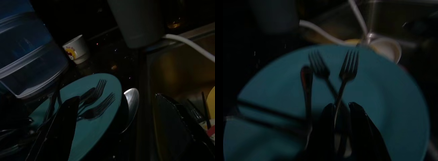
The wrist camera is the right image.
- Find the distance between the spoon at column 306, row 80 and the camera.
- 7.6 inches
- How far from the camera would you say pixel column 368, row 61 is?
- 7.9 inches
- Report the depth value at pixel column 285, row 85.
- 7.6 inches
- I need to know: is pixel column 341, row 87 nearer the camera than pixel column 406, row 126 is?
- no
